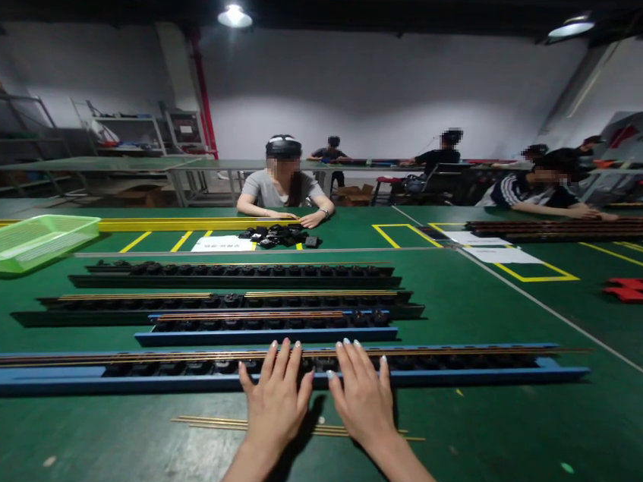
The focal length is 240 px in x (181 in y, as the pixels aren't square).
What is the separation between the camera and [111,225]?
91.5 cm

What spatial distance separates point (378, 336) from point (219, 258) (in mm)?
569

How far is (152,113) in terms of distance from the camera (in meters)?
4.88

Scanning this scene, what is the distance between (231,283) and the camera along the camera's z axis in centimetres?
61.0

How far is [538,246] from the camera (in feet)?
3.55

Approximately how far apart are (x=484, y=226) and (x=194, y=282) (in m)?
1.29

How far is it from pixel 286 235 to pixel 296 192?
1.954 feet

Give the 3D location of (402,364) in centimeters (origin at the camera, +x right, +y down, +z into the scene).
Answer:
(13.2, 27.5, 41.3)

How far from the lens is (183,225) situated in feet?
3.31

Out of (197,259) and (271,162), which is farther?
(271,162)

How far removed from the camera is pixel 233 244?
895mm

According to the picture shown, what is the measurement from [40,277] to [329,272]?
2.722 feet

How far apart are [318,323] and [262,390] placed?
184 millimetres

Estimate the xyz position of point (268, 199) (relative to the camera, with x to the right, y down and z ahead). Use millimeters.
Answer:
(-326, -332, 1415)

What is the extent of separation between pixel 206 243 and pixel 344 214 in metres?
0.73

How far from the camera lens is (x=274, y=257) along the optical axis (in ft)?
2.61

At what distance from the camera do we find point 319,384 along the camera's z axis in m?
0.42

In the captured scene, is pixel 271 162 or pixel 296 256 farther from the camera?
pixel 271 162

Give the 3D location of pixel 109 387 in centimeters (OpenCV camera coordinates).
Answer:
(-33.5, 30.8, 34.1)

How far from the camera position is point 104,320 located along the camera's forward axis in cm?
47.0
